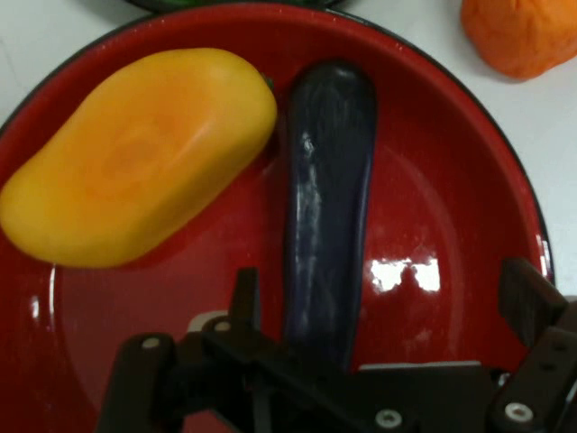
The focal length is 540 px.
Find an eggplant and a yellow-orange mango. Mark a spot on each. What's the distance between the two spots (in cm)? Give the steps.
Eggplant: at (329, 180), depth ≈ 21.9 cm
Yellow-orange mango: at (136, 162), depth ≈ 19.8 cm
Gap across the image ≈ 7.2 cm
Depth gap = 21.9 - 19.8 = 2.1 cm
Total distance = sqrt(gap across the image^2 + depth gap^2) = sqrt(7.2^2 + 2.1^2) = 7.5 cm
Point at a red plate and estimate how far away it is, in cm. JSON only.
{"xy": [451, 180], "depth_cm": 23.7}
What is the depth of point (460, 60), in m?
0.252
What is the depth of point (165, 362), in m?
0.121
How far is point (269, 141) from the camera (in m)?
0.248
